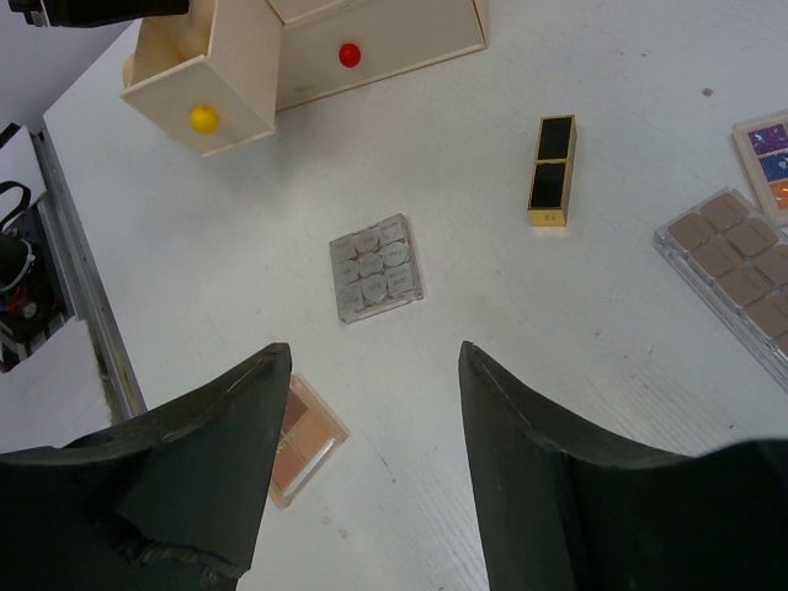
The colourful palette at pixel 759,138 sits 11.4 in from the camera.
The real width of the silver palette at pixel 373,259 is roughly 2.6 in.
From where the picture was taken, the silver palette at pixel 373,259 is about 14.4 in away.
